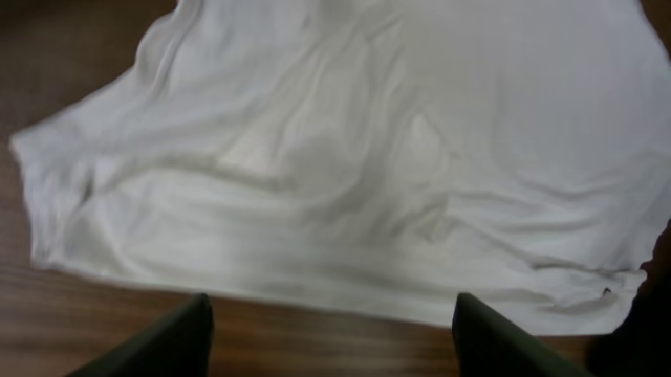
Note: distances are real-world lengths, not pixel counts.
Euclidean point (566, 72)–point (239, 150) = 30.3cm
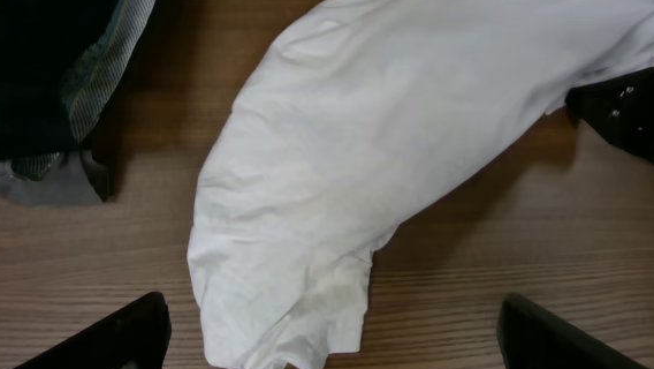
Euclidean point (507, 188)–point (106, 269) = 38.4cm
